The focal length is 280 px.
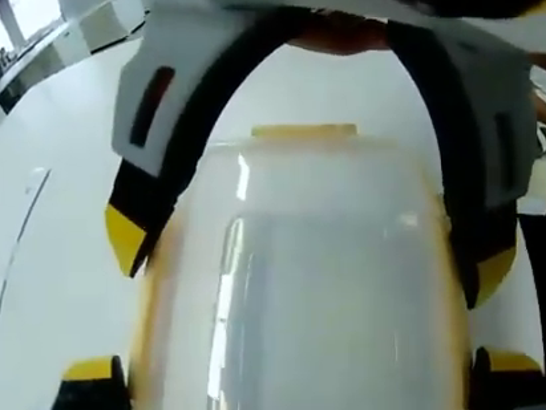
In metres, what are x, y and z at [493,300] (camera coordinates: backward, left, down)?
(-0.151, -0.162, 0.068)

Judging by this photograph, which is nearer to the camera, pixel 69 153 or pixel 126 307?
pixel 126 307

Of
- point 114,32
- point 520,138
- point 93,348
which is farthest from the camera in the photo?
point 114,32

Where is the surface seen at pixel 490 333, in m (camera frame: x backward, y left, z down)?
(-0.138, -0.153, 0.089)

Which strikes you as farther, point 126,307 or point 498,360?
point 126,307

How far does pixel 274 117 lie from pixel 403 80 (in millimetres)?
178

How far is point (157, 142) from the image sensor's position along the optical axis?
3.03 inches

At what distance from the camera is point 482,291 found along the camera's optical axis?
0.089m

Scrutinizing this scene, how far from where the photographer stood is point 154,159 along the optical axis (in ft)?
0.262

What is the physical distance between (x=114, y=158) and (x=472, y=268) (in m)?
0.342

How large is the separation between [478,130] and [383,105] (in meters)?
0.244

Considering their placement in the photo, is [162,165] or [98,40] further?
[98,40]

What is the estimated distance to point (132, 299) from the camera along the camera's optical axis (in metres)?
0.192

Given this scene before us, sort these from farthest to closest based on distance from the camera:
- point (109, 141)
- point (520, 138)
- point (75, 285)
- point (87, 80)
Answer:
point (87, 80)
point (109, 141)
point (75, 285)
point (520, 138)

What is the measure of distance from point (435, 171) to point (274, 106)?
0.581ft

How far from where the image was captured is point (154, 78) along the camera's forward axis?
6.7 centimetres

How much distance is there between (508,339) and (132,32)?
14.157 ft

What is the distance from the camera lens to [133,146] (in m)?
0.078

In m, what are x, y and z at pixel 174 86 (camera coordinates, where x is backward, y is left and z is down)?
(-0.067, 0.027, -0.032)

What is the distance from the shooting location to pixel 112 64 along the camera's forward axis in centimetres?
49.1

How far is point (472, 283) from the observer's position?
90 mm

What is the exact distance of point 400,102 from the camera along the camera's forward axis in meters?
0.279

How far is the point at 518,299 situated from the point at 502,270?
12.7cm
